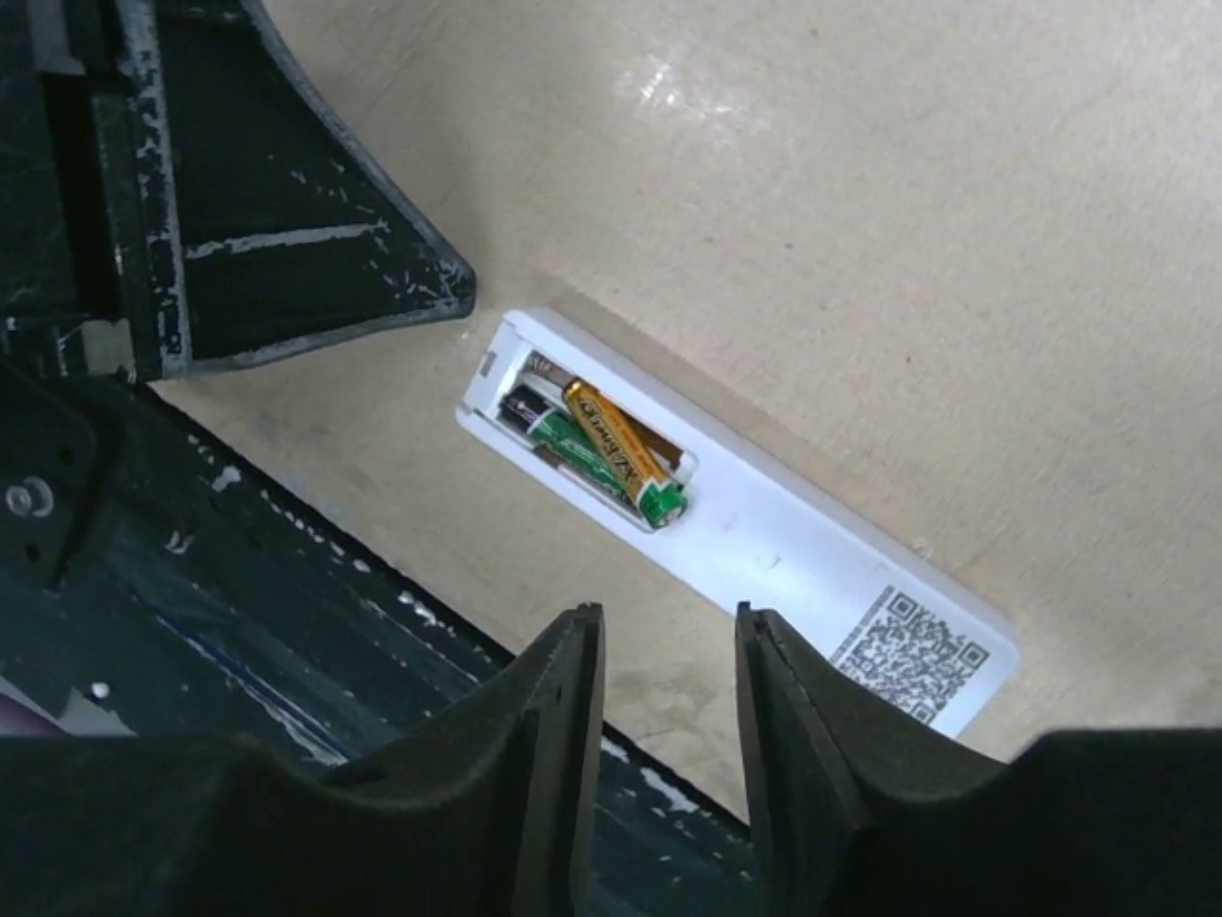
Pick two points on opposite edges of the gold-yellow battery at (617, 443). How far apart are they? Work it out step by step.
True size ≈ 4.2 cm
Opposite edges: (571, 382), (673, 518)
Size in the image = √((673 - 571)² + (518 - 382)²) = 170 px
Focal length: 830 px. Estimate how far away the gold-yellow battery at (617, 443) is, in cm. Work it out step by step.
Distance = focal length · true size / size in the image = 830 · 4.2 / 170 = 20.5 cm
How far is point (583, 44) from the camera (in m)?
0.205
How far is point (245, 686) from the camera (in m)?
0.271
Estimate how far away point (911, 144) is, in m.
0.191
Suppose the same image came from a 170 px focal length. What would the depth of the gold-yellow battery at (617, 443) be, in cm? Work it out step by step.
Distance = focal length · true size / size in the image = 170 · 4.2 / 170 = 4.2 cm
